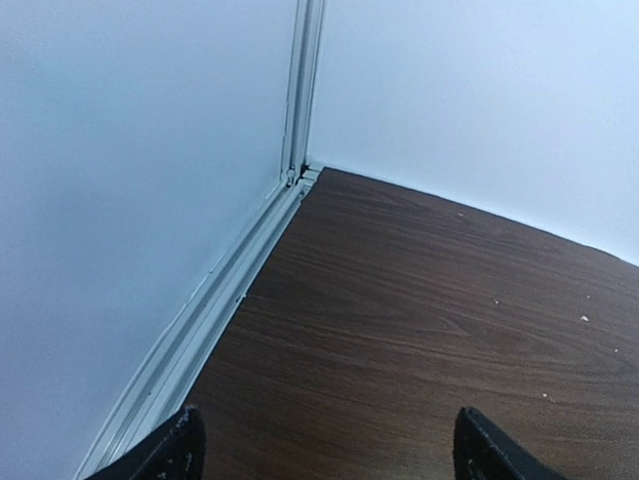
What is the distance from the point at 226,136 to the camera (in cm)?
30.7

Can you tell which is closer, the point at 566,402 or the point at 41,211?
the point at 41,211

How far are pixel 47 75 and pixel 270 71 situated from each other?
0.292 m

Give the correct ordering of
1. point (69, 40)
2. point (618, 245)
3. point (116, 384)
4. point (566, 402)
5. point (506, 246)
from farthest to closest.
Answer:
point (618, 245)
point (506, 246)
point (566, 402)
point (116, 384)
point (69, 40)

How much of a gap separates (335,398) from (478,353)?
132 mm

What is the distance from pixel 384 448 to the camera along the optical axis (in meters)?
0.195

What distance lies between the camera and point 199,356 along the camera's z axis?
0.237m

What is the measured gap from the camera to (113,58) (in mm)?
146

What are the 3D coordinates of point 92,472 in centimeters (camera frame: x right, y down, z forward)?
(-14.4, 14.5, 15.1)

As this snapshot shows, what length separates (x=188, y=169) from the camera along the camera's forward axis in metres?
0.258

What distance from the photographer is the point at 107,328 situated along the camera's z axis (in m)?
0.188

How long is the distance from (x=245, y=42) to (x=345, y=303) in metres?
0.260

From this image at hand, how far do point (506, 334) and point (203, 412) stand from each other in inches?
10.47

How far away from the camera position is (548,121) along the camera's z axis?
392 millimetres

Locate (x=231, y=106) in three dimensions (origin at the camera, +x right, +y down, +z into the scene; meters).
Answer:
(-0.082, -0.125, 0.300)

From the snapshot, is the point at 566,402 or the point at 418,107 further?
the point at 418,107

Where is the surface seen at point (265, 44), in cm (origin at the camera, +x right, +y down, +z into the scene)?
(-5.9, -21.2, 33.2)

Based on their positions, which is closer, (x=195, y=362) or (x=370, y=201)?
(x=195, y=362)

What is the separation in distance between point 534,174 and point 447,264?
0.231m

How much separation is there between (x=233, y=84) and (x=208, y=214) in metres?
0.123

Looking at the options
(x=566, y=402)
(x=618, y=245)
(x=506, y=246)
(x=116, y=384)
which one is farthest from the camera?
(x=618, y=245)

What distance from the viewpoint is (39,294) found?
131 millimetres

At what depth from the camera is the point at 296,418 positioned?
0.682 ft
